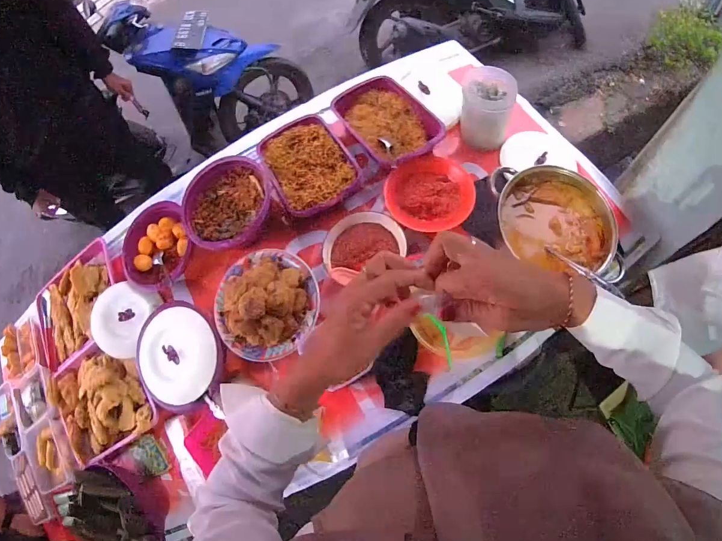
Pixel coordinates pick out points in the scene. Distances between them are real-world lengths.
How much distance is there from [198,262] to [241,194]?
0.21 metres

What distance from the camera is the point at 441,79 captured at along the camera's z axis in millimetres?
865

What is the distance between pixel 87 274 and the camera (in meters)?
0.81

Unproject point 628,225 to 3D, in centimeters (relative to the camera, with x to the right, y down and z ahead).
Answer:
(61.8, -10.5, 68.8)

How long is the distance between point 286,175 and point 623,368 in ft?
2.53

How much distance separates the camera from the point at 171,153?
1466mm

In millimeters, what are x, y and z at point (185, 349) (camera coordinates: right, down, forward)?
(-365, 163, 689)

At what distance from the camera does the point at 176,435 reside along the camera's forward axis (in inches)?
27.57

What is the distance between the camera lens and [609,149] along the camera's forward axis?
200.3cm

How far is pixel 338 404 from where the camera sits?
70.2cm

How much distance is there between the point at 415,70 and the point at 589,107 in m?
1.59

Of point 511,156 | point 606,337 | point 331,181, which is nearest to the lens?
point 606,337

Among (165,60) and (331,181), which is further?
(165,60)

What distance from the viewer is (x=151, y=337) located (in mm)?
701

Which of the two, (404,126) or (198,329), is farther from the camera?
(404,126)

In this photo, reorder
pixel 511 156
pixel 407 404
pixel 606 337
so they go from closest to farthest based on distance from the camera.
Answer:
1. pixel 606 337
2. pixel 407 404
3. pixel 511 156

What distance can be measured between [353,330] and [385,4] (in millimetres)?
1689

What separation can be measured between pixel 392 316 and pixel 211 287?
2.072ft

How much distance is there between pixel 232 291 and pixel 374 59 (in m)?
1.47

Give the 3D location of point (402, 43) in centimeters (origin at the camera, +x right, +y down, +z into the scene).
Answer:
(17.7, -107.7, 150.2)

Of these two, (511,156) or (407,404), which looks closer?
(407,404)

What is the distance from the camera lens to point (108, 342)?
28.54 inches

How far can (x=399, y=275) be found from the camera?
326 mm
